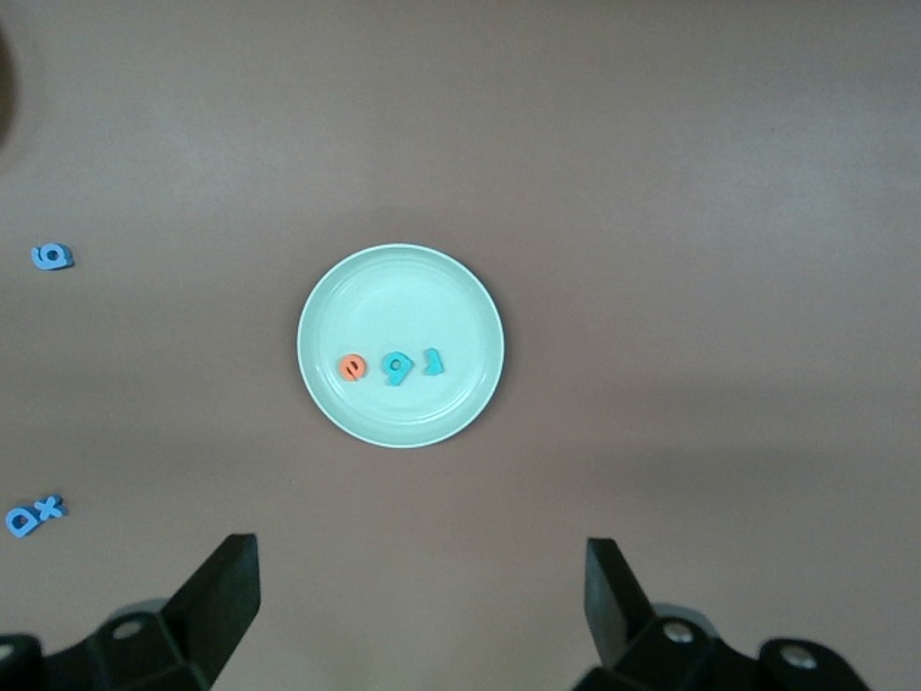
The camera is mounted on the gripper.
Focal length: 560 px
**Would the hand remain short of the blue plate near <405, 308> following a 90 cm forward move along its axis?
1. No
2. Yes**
1

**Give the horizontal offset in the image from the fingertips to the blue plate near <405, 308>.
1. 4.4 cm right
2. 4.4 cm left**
2

